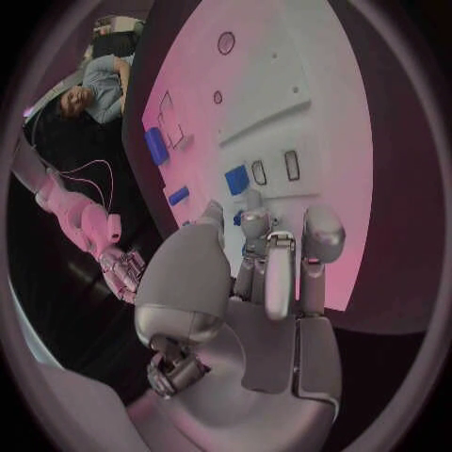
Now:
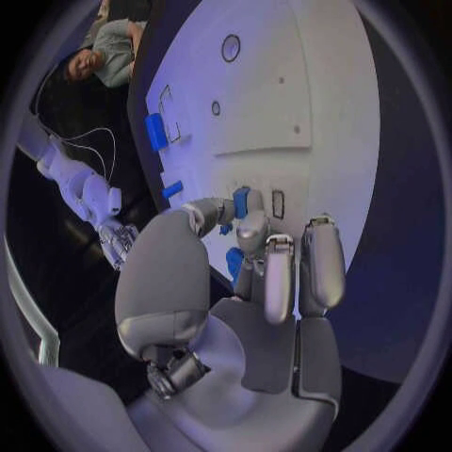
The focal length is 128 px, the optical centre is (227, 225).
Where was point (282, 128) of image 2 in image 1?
[283, 93]
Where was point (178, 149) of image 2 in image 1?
[181, 154]
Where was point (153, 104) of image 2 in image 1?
[152, 119]
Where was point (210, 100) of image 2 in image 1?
[211, 92]
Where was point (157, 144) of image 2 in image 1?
[158, 156]
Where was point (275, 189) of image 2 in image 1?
[287, 151]
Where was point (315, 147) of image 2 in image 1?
[314, 101]
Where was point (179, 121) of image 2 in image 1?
[181, 121]
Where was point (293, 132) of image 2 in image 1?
[292, 93]
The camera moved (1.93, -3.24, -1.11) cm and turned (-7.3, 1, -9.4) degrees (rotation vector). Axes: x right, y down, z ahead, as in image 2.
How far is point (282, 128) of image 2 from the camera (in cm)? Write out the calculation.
In image 1: (283, 93)
Lens distortion: too large to triangulate
Depth by eye ≈ 8.1 cm
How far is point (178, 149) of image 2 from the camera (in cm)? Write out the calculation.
In image 1: (181, 154)
Lens distortion: too large to triangulate
Depth by eye ≈ 20.4 cm
